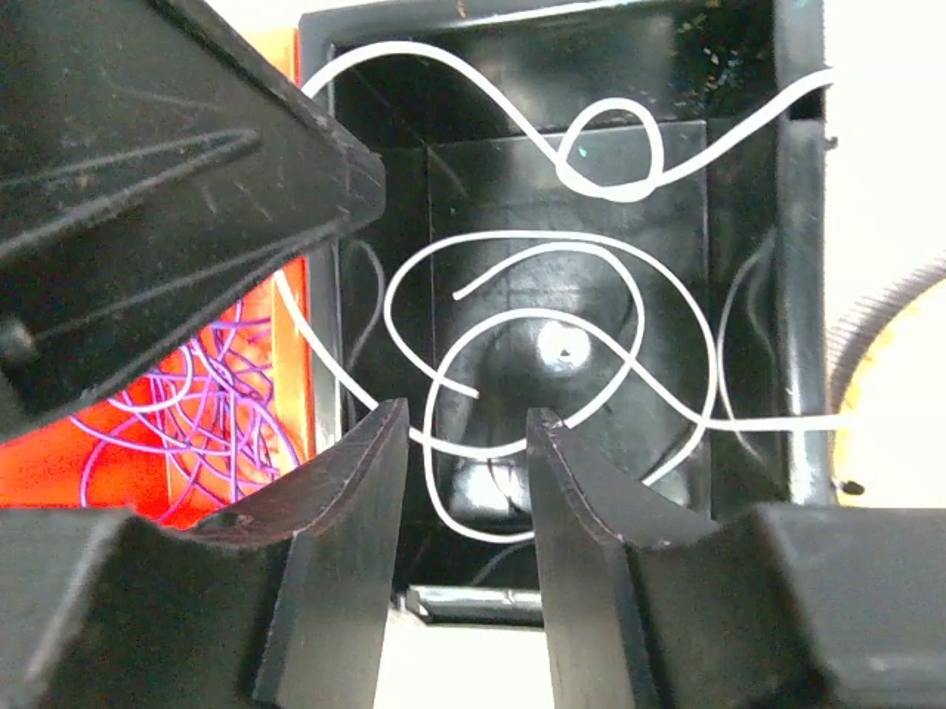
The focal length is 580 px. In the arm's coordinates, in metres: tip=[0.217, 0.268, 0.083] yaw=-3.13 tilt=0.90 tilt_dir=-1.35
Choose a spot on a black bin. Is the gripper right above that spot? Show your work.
Black bin: pixel (701, 62)
Going straight down, the gripper lands at: (511, 403)
Error right in the picture ~ 0.059 m
Error up in the picture ~ 0.097 m
Picture right, in the arm's axes = (cos(yaw), sin(yaw)) = (cos(-3.13), sin(-3.13)) = (-1.000, -0.012)
Picture up, in the arm's axes = (-sin(yaw), cos(yaw)) = (0.012, -1.000)
Move = error right * picture right + error up * picture up = 0.059 * (-1.000, -0.012) + 0.097 * (0.012, -1.000) = (-0.058, -0.098) m
Goal = tip + move = (0.217, 0.268) + (-0.058, -0.098) = (0.159, 0.170) m
Distance to move = sqrt((-0.058)**2 + (-0.098)**2) = 0.114 m
Lined up (within 0.02 m)? 0.114 >= 0.02, so no
